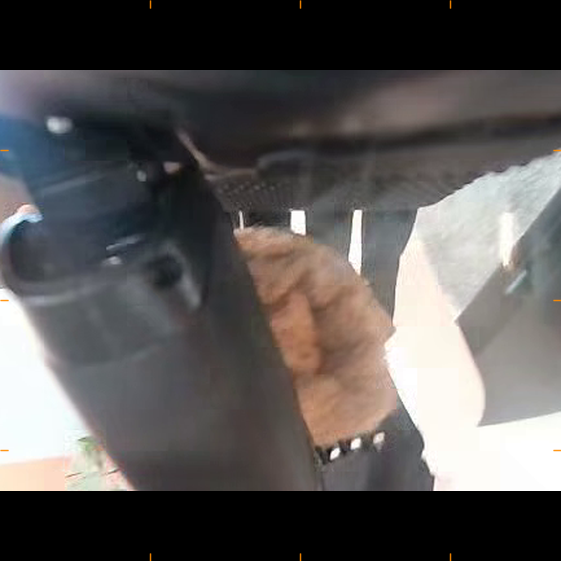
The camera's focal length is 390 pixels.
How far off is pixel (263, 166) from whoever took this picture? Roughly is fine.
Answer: 68 mm
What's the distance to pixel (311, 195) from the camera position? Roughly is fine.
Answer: 78 mm
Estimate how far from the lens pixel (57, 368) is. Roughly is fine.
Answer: 61 mm
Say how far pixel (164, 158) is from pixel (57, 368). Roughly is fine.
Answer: 37 mm
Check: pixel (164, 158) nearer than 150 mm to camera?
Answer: Yes
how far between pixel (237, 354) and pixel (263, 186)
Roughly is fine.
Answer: 32 mm
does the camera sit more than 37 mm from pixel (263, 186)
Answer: Yes
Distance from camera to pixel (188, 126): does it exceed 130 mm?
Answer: No
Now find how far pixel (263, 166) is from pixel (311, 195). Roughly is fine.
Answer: 13 mm
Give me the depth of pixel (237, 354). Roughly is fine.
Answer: 69 mm
